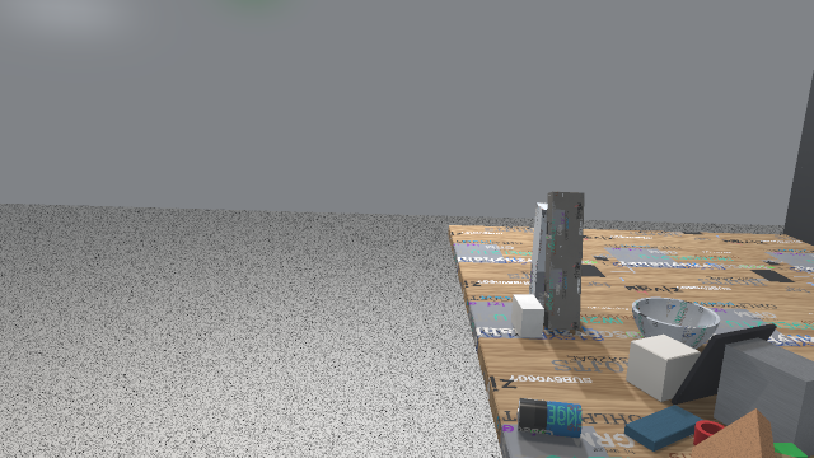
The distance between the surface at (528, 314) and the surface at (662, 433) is 263 mm.
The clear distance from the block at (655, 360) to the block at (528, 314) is 142 mm.
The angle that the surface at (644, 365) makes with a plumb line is 0 deg.
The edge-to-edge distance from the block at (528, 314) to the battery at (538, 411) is 215 mm.
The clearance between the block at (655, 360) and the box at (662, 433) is 23 mm.
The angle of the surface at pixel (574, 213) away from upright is 14 deg.
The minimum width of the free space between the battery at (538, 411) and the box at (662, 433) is 47 mm.
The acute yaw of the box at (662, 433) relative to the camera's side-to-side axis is 31 deg.
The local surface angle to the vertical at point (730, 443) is 39 deg.
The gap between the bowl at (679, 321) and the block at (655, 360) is 44 mm.
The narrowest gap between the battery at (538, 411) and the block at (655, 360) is 123 mm.
